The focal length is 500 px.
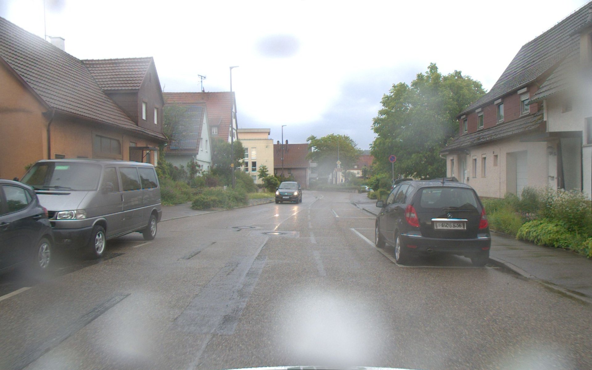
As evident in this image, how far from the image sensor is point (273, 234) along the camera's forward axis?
14.4 metres

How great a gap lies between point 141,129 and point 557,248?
2313 cm

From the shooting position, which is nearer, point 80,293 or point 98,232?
point 80,293

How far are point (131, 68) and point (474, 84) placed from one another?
23059 millimetres

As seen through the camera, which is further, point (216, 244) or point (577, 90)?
point (577, 90)

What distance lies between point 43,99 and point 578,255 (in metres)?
17.9

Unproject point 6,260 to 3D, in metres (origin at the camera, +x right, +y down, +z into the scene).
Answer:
(-4.05, 1.03, 6.83)

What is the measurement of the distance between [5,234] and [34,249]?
997 mm

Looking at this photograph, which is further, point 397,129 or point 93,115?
point 397,129

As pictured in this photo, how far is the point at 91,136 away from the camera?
22700 millimetres

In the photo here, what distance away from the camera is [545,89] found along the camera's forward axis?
17.1m

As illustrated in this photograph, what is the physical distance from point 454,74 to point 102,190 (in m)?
32.8

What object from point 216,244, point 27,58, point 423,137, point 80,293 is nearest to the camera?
point 80,293

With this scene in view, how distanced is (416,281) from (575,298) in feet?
7.32

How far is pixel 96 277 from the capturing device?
7.85 metres

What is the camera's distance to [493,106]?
24938 millimetres

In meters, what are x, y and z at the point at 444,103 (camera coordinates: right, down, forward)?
(9.94, -5.17, 34.44)

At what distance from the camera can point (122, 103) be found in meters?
29.2

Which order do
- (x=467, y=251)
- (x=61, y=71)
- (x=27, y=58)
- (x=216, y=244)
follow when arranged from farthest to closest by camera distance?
(x=61, y=71)
(x=27, y=58)
(x=216, y=244)
(x=467, y=251)

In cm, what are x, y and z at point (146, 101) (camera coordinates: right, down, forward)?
(-946, -471, 3053)

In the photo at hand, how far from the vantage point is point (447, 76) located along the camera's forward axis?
36976 mm

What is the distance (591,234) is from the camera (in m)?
11.0

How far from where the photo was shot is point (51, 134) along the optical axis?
18992 millimetres
